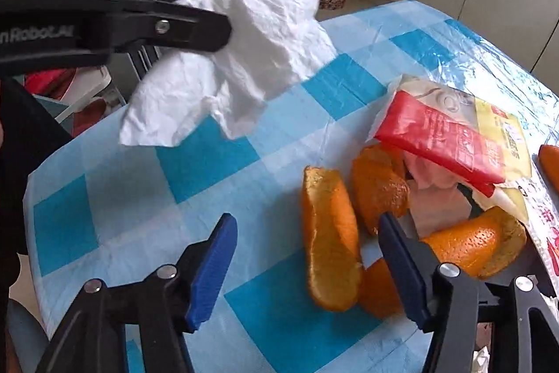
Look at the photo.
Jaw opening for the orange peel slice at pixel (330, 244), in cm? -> Maybe 2.5 centimeters.
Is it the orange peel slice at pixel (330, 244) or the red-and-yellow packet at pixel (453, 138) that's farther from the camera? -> The red-and-yellow packet.
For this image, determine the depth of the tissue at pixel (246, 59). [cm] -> 11.9 centimeters or so.
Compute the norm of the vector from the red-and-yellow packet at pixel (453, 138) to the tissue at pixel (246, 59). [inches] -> Looks like 4.6 inches.
